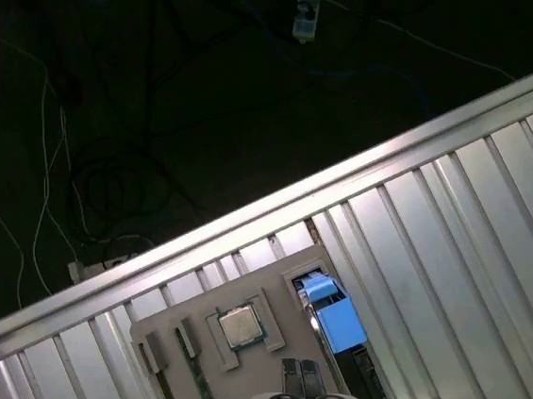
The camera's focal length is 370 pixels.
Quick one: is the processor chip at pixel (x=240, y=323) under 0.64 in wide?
no
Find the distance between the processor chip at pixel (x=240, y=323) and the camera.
13.7 in
